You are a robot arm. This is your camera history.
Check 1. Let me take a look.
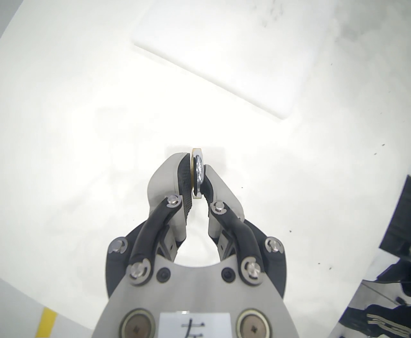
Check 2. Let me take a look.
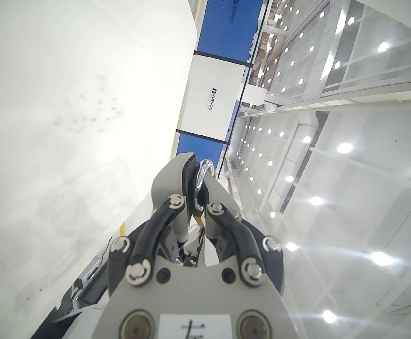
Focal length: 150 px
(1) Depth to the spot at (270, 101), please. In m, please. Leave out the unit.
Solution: 7.671
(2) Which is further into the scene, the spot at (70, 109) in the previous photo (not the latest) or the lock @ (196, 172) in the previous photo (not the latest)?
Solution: spot at (70, 109) in the previous photo (not the latest)
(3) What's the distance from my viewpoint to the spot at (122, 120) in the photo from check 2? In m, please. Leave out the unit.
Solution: 0.271
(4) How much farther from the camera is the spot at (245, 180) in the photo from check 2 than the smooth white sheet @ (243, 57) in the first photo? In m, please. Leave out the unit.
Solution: 9.377
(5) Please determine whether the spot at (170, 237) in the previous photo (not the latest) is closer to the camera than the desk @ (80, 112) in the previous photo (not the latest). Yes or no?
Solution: yes
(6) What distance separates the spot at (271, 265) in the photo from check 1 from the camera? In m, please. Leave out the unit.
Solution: 0.061
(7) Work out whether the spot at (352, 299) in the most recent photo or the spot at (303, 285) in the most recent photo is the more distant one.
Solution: spot at (303, 285) in the most recent photo
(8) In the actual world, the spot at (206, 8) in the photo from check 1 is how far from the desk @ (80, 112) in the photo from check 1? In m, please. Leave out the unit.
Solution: 0.190
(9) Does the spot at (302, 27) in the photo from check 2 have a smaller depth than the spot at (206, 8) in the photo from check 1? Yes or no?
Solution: no
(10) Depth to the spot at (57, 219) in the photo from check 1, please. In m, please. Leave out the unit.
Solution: 0.169
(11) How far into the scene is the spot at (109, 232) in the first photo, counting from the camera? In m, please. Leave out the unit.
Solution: 0.174
